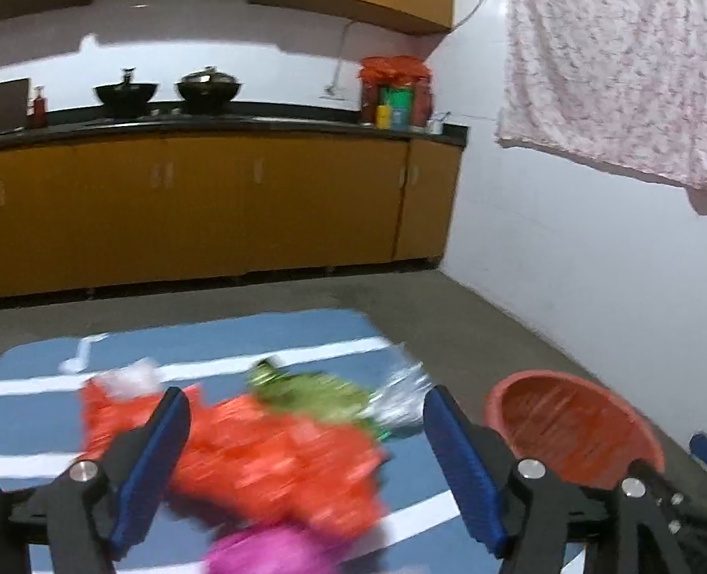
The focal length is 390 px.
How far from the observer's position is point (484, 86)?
5.817 ft

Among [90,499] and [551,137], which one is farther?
[551,137]

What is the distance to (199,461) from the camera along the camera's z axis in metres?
0.209

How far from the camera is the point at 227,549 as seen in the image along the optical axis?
0.192 metres

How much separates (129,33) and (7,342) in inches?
63.10

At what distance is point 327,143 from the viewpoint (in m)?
1.656

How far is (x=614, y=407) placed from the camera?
0.461 meters

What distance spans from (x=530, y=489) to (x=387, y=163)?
1879 mm

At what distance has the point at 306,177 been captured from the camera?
1681 millimetres

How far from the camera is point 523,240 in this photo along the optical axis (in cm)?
171.3

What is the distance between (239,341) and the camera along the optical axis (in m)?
0.500

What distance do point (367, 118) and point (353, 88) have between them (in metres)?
0.222

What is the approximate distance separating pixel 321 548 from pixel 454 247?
6.855 feet

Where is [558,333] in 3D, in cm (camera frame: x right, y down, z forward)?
(93.3, 20.2, 157.1)

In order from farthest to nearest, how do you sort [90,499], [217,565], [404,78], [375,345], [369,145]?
[404,78], [369,145], [375,345], [217,565], [90,499]

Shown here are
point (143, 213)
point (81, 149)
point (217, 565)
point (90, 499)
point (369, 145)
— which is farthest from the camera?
point (369, 145)

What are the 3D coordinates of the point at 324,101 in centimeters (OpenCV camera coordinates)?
(-14.6, -109.2, 209.1)

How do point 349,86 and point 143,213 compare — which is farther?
point 349,86

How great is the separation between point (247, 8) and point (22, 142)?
1358 mm

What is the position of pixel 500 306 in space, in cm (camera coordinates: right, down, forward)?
(75.4, 9.6, 189.1)

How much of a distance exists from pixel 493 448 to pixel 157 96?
213.7cm

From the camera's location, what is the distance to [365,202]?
187.1cm

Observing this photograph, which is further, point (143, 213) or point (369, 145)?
point (369, 145)
